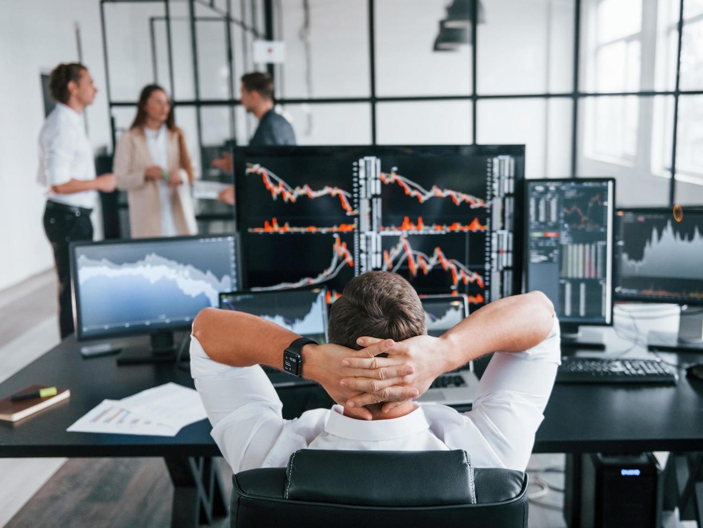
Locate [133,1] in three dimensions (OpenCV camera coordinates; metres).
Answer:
(-1.37, -1.65, 4.46)

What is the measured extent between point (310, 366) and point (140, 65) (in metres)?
3.91

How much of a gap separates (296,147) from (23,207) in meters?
5.21

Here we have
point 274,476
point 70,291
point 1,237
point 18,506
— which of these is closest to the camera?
point 274,476

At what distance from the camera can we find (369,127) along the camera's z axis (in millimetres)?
4050

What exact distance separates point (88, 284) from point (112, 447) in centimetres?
65

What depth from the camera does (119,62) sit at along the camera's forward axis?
4883 mm

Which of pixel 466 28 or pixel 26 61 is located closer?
pixel 466 28

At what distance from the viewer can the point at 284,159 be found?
214cm

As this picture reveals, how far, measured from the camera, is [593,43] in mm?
3877

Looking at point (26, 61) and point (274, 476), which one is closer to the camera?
point (274, 476)

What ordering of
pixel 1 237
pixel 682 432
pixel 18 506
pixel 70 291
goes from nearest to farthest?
pixel 682 432 < pixel 18 506 < pixel 70 291 < pixel 1 237

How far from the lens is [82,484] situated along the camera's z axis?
2.71 metres

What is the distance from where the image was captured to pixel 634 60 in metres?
4.05

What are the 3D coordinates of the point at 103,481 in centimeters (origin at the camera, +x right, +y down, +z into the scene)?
(-95, 84, 274)

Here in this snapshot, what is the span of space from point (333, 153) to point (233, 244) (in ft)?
1.35

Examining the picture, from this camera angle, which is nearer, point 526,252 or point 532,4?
point 526,252

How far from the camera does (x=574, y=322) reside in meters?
2.10

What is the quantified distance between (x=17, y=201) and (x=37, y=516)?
4.56m

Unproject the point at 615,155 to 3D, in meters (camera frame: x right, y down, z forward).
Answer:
(1.60, -0.66, 4.21)

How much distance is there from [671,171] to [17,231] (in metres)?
5.36

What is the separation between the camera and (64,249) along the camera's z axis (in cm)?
391

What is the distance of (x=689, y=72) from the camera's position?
156 inches
